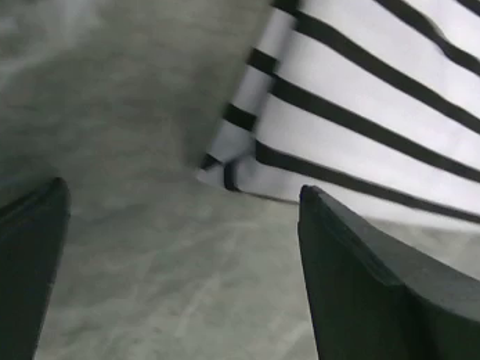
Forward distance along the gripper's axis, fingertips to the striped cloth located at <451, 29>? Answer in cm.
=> 6.6 centimetres
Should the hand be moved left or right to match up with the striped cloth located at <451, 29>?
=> right
